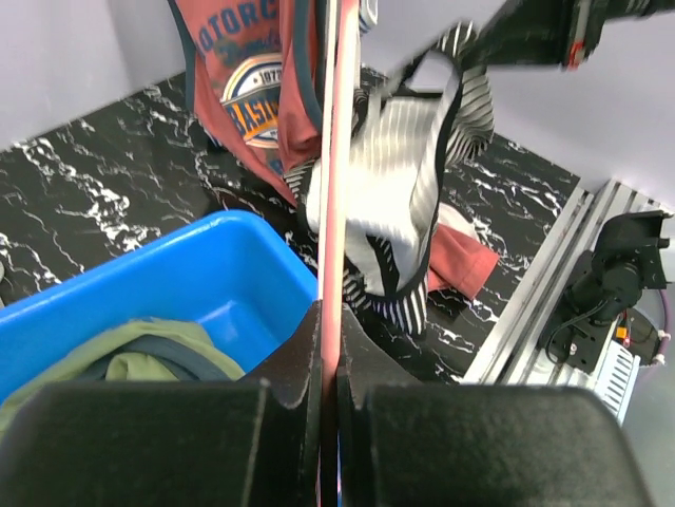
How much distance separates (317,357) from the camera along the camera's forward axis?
0.303ft

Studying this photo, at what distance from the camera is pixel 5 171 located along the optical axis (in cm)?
57.6

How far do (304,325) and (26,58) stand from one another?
676 millimetres

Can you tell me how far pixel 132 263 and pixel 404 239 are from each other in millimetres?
254

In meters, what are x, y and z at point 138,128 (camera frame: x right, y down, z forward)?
(-0.326, -0.210, 0.664)

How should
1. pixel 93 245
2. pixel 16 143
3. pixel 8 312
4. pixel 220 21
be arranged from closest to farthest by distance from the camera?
pixel 8 312 → pixel 220 21 → pixel 93 245 → pixel 16 143

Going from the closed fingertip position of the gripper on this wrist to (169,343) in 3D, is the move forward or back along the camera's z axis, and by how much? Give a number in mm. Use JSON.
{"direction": "forward", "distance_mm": 213}

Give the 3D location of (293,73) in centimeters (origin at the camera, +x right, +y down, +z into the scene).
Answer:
(-5.2, -21.0, 46.9)

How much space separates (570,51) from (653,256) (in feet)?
0.800

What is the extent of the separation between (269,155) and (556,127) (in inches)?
20.70

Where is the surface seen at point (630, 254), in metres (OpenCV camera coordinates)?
(0.316, -0.004, 0.442)

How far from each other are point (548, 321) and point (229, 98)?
513mm

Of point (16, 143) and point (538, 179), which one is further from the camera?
point (538, 179)

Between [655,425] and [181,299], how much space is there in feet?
1.835

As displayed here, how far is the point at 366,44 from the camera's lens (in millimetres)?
867

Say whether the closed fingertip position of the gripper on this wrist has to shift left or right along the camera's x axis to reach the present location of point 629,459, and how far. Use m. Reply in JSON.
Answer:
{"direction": "right", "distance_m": 0.024}

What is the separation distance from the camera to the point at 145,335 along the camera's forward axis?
363 millimetres

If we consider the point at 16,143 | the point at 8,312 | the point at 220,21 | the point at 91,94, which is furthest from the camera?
the point at 91,94

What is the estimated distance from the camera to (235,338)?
46.8 centimetres

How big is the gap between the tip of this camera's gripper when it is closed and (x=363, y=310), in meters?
0.369

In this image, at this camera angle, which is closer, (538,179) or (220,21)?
(220,21)

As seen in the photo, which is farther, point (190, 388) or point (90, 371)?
point (90, 371)

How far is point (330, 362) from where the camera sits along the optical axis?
0.090 metres

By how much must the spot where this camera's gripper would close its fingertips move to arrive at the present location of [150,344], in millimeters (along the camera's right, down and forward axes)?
(-165, 58, 213)

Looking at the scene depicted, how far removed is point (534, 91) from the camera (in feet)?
2.380

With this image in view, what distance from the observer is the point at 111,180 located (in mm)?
592

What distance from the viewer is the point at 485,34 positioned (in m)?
0.337
